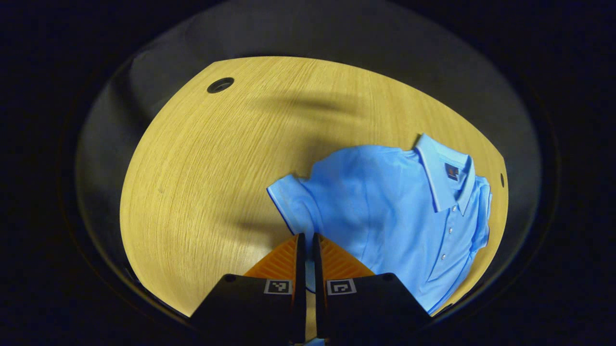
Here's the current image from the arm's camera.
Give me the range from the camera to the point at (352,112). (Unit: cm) 19.5 cm
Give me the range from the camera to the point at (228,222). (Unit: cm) 14.6 cm
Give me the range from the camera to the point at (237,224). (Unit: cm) 14.6 cm
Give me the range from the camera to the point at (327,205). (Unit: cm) 15.0 cm
